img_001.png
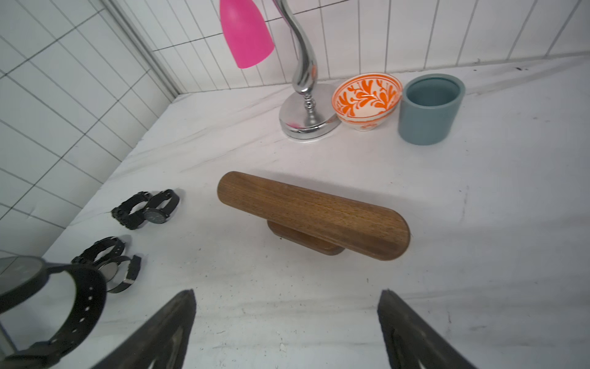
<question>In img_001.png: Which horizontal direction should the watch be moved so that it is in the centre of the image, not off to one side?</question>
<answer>right</answer>
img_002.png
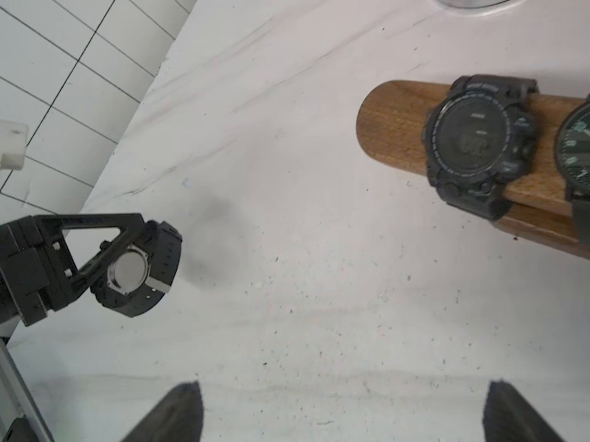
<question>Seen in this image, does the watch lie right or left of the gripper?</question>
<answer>right</answer>
